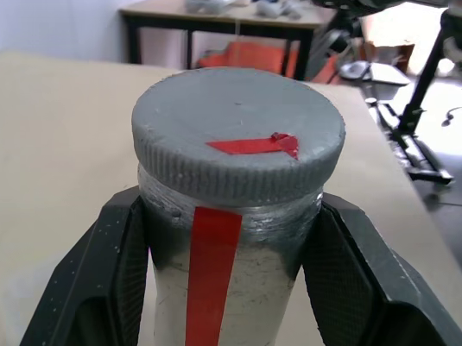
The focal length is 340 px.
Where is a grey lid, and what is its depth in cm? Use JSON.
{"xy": [196, 108], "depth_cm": 7.5}
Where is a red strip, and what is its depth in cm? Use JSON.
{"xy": [281, 142], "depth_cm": 6.5}
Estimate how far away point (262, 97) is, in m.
0.081
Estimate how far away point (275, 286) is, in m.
0.081
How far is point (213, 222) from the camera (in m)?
0.066
